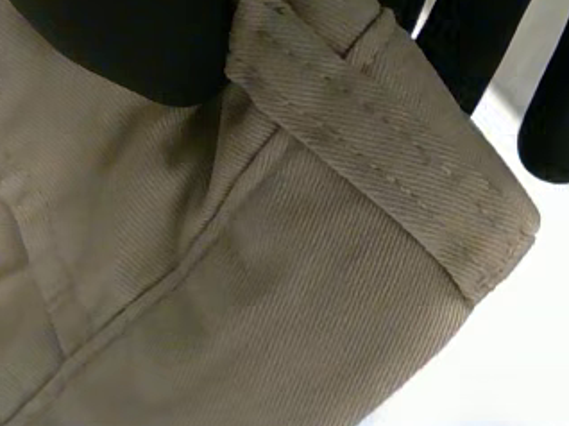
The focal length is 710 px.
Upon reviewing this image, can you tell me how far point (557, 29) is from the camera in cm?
61.2

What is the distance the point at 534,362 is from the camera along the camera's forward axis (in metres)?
0.440

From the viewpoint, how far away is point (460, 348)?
0.414 m

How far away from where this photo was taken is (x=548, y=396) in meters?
0.427
